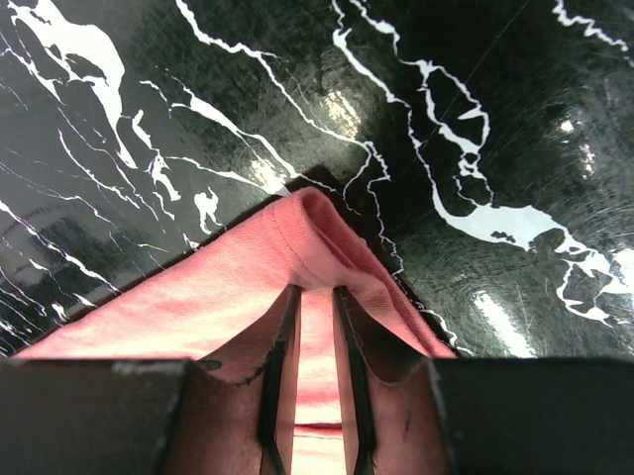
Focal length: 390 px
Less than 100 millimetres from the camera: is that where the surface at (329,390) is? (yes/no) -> no
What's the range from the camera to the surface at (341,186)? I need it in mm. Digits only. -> 121
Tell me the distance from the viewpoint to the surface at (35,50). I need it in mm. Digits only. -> 127
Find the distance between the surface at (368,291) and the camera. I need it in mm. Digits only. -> 137
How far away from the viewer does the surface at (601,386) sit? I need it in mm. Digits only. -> 33
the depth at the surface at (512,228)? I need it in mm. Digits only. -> 110
